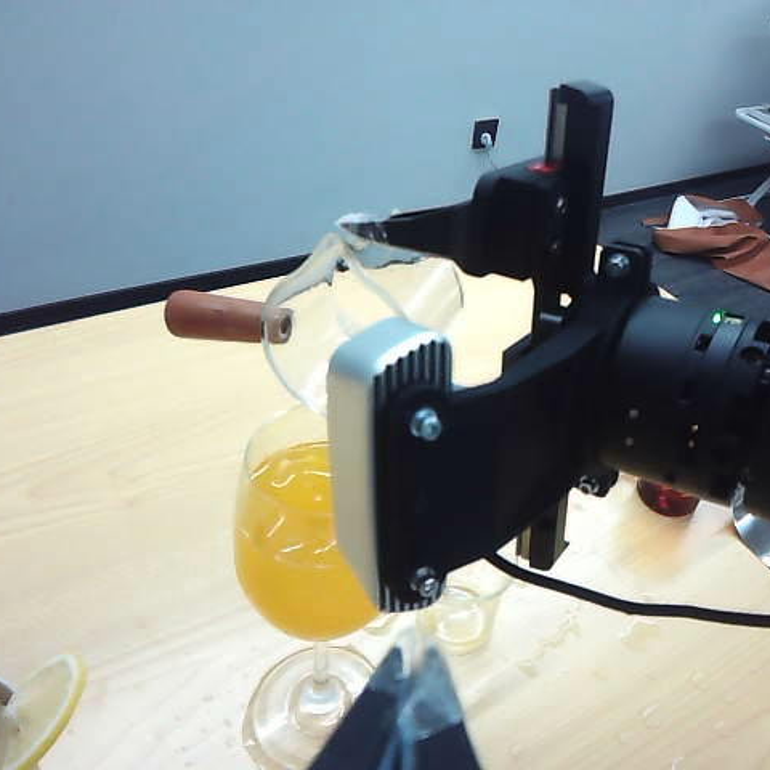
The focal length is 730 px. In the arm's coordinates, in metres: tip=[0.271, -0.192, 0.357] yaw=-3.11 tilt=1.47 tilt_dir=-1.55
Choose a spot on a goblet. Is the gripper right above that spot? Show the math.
Goblet: pixel (299, 547)
Going straight down, the gripper lands: below the picture
Offset right in the picture ≈ -0.052 m
Offset up in the picture ≈ 0.142 m
Picture right, in the arm's axes = (cos(yaw), sin(yaw)) = (cos(-3.11), sin(-3.11)) = (-1.000, -0.032)
Picture up, in the arm's axes = (-sin(yaw), cos(yaw)) = (0.032, -1.000)
Move = offset right × picture right + offset up × picture up = -0.052 × (-1.000, -0.032) + 0.142 × (0.032, -1.000) = (0.057, -0.140) m
Goal = tip + move = (0.271, -0.192) + (0.057, -0.140) = (0.328, -0.332) m
Distance to move = √(0.057² + (-0.140)²) = 0.151 m
Lined up (within 0.02 m)? 0.151 ≥ 0.02, so no
